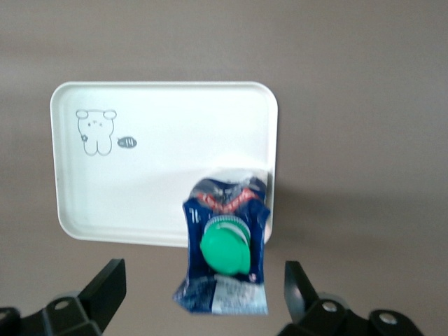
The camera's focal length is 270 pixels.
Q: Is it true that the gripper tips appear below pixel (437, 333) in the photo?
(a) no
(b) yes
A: a
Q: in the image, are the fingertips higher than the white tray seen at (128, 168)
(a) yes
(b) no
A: b
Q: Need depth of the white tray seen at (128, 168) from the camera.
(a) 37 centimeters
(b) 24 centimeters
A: a
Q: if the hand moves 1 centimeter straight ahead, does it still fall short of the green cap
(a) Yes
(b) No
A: a
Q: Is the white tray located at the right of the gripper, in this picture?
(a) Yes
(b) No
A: b
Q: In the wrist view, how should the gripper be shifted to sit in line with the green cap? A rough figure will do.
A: 1 centimeter right, 1 centimeter up
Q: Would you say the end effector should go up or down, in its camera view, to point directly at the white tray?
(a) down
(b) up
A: b
